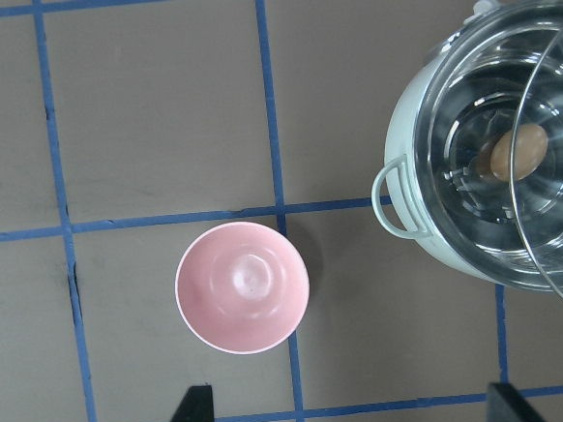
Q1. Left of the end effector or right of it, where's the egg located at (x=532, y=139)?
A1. Right, judging by the image.

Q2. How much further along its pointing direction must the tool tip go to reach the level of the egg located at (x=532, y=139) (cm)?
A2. Around 26.9 cm to go.

